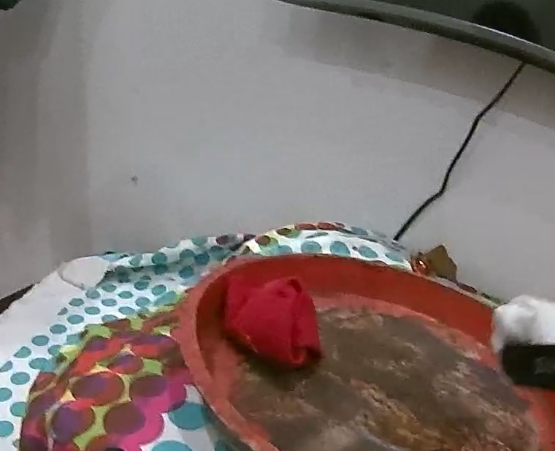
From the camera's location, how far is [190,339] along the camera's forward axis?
0.248m

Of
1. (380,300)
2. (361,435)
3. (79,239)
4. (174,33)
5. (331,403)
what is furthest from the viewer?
(79,239)

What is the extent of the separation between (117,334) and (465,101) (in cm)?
49.2

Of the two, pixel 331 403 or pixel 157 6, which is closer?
pixel 331 403

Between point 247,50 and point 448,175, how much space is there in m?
0.337

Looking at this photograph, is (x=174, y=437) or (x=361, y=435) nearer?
(x=174, y=437)

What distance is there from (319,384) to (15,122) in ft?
2.967

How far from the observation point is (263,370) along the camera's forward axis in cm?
29.6

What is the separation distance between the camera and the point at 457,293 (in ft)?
1.405

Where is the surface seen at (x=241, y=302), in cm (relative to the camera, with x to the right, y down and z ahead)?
(-2.6, 5.6, 32.2)

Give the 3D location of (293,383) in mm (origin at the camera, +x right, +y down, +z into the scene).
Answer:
(11, 105, 288)

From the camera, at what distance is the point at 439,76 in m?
0.545

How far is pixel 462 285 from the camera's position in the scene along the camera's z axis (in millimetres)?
566

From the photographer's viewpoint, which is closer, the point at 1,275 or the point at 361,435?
the point at 361,435

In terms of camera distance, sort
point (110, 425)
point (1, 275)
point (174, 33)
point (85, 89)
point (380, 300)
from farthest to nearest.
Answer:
point (1, 275) → point (85, 89) → point (174, 33) → point (380, 300) → point (110, 425)

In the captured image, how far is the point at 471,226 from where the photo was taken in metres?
0.566

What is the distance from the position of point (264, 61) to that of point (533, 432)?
572mm

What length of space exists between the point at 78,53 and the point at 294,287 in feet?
2.333

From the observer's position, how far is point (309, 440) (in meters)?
0.237

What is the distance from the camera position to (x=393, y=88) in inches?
22.55

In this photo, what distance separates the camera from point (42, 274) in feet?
3.039

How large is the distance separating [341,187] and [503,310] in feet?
1.348

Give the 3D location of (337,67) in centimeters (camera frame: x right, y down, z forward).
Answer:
(8.1, -22.2, 59.6)
